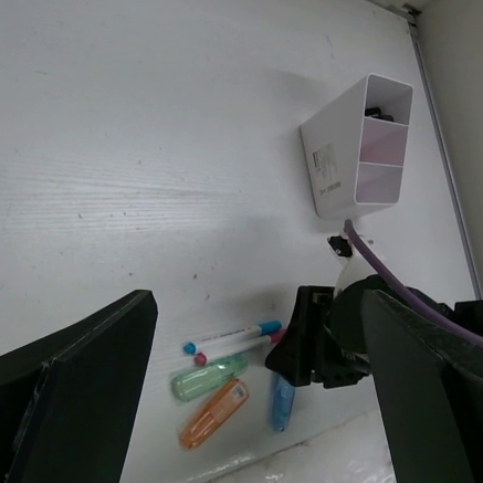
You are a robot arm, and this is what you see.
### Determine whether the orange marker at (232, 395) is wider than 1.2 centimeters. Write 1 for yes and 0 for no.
1

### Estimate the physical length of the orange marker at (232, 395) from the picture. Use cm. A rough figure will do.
9 centimeters

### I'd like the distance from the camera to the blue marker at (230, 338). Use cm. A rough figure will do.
47 centimeters

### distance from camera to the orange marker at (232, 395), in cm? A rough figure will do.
45 centimeters

